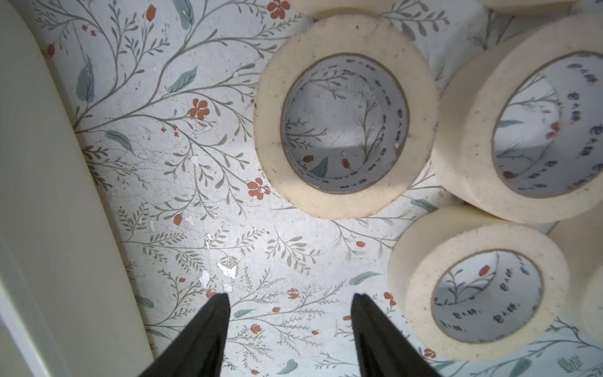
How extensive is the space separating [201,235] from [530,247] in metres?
0.26

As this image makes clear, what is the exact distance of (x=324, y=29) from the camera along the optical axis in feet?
0.40

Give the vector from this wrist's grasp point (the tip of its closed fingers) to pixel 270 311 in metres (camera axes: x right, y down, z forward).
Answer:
(-0.023, 0.070, 0.121)

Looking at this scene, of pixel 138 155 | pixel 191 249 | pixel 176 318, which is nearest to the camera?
pixel 138 155

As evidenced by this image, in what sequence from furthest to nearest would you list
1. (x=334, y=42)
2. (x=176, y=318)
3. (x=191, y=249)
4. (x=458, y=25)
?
(x=176, y=318), (x=191, y=249), (x=458, y=25), (x=334, y=42)

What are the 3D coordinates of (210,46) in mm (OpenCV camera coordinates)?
(-61, -97, 159)

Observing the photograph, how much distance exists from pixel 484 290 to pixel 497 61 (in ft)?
0.63

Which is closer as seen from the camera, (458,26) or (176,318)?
(458,26)

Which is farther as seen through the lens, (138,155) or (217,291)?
(217,291)

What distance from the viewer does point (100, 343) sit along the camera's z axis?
157 mm

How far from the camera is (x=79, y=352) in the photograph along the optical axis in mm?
138

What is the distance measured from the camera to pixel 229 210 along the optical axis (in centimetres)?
19.1

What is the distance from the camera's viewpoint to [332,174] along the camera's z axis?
18.0cm

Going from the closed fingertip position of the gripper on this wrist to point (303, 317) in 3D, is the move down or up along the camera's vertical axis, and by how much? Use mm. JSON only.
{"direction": "down", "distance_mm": 75}

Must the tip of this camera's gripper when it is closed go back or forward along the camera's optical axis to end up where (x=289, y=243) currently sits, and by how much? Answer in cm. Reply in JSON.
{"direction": "forward", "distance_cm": 10.1}

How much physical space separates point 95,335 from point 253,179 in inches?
6.12

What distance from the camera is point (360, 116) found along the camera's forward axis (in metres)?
0.17

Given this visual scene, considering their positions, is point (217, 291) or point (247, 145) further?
point (217, 291)

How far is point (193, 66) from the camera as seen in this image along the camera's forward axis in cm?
16.3

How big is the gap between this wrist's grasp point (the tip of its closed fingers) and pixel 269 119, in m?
0.10

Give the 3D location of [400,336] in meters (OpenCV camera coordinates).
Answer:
(0.035, 0.045, 0.068)

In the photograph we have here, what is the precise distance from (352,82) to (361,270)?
0.16 metres

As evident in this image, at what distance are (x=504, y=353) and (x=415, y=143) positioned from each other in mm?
187

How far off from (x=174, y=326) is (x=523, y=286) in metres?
0.33

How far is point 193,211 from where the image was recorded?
19.2cm

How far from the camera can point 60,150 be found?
0.15m

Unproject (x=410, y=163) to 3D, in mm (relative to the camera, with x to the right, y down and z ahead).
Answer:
(78, -13, 140)
